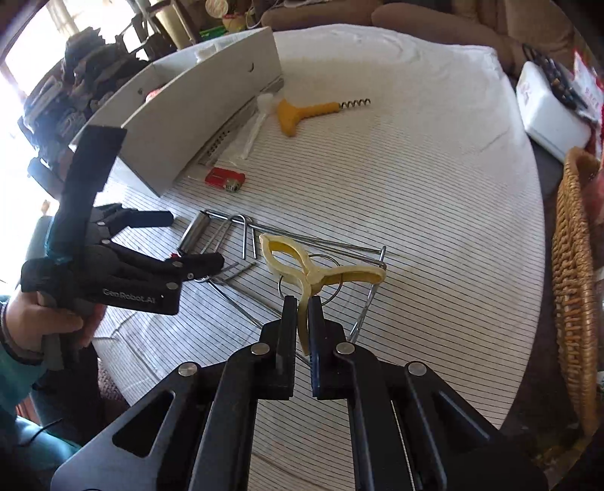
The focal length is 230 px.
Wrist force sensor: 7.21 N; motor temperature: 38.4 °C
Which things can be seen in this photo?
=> In view are a table with a striped cloth, a corkscrew, a white box, a metal wire rack, a pale yellow three-armed object, a wicker basket, black grippers and a person's hand.
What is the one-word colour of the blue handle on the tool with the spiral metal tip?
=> Orange
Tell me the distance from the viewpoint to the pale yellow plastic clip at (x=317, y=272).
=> about 0.135 m
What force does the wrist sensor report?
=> The wrist sensor reports a force of 7.21 N.
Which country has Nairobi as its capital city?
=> Kenya
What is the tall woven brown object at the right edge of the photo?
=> It is a wicker basket.
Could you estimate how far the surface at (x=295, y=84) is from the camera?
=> about 0.317 m
